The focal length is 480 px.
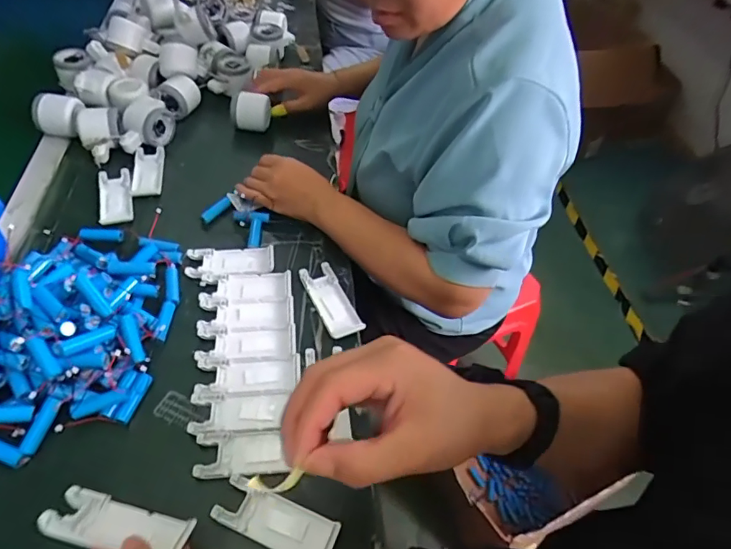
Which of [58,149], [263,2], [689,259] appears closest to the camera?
[58,149]

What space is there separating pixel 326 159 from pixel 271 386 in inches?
15.91

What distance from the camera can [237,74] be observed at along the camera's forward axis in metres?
0.84

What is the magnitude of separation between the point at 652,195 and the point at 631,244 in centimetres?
19.3

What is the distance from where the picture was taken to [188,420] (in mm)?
471

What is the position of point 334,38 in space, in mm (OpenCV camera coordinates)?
(-91, -683, 1383)

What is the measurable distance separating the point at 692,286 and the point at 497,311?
1.27 m

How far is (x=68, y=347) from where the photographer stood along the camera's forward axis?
45.1 cm

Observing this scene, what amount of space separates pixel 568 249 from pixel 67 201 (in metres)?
1.76

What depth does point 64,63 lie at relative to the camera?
811mm

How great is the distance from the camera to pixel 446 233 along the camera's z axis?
1.720ft

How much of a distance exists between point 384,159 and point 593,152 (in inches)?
73.89

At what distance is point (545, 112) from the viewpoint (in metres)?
0.47

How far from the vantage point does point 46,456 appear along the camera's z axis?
1.445ft

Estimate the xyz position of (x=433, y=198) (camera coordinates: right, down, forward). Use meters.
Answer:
(0.074, -0.083, 0.527)

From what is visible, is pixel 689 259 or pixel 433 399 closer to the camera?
pixel 433 399

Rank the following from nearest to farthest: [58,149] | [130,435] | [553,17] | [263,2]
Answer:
1. [130,435]
2. [553,17]
3. [58,149]
4. [263,2]

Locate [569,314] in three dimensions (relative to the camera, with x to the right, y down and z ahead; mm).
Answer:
(691, 135, 1664)

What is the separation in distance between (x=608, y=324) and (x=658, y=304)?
231mm

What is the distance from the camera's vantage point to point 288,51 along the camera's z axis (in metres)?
0.97

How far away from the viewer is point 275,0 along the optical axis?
115.0 centimetres

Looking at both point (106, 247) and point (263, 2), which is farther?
point (263, 2)

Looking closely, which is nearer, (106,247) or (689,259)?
(106,247)
